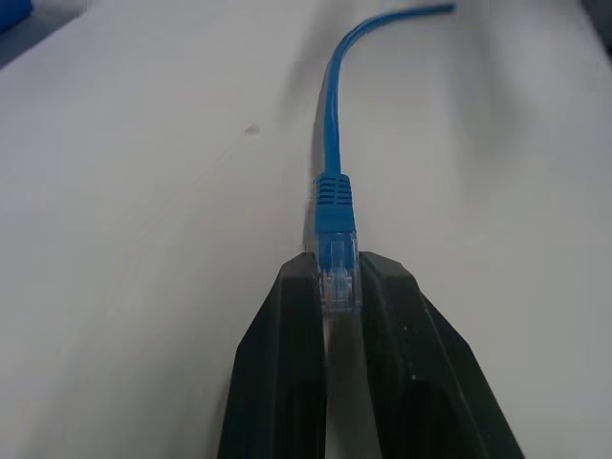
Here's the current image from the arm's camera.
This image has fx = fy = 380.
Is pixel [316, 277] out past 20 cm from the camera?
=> no
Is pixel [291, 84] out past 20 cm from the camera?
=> no
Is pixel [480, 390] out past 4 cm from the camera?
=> yes
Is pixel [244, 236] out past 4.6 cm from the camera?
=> yes
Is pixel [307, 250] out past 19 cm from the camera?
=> no
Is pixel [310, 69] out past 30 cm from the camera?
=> no
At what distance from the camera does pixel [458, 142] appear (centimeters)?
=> ~14.3 cm
